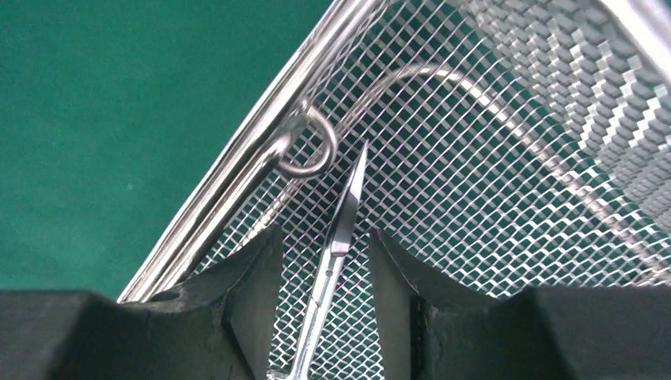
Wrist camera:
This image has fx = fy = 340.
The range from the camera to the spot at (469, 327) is 5 centimetres.
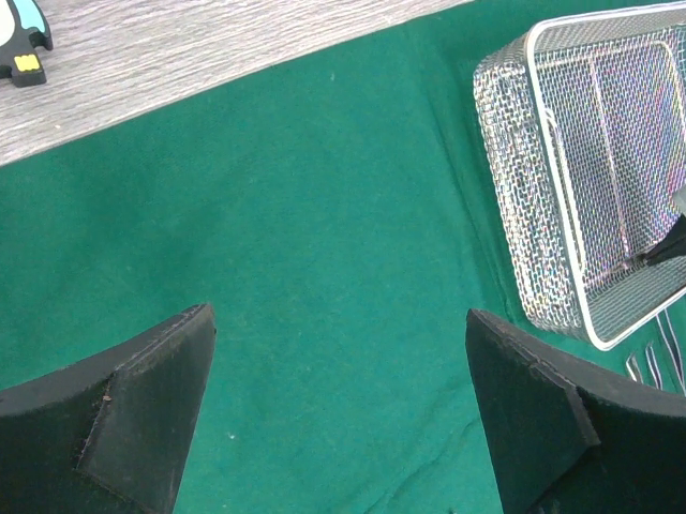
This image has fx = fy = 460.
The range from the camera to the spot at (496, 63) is 32 centimetres.
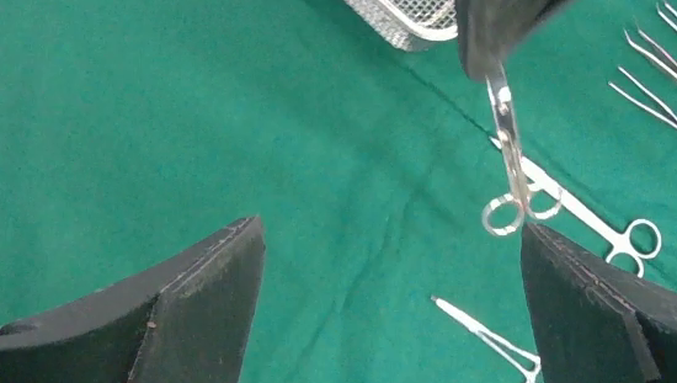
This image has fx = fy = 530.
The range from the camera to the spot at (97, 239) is 37 centimetres.
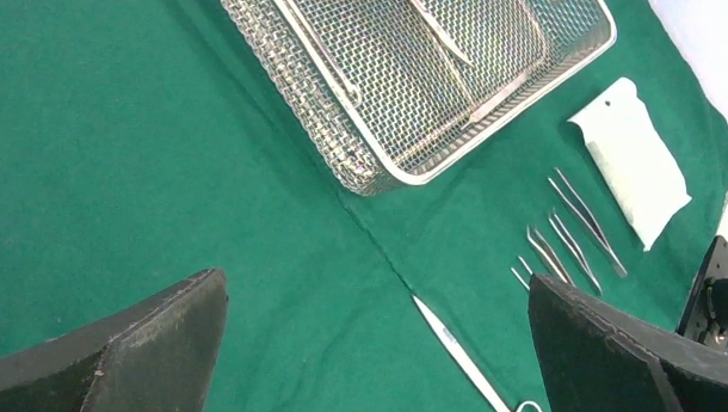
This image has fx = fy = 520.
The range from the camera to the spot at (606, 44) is 49 centimetres.
